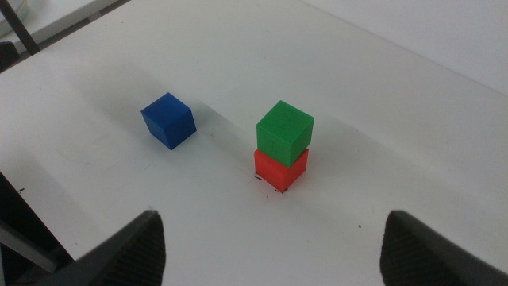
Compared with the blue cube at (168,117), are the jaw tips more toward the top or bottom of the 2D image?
Bottom.
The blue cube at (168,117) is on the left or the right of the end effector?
left
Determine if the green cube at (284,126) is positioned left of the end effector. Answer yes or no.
No.
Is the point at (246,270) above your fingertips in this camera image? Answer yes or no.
No.
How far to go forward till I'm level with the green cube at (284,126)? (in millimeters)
289
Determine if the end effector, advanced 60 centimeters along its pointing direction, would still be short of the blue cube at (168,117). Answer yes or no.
No.
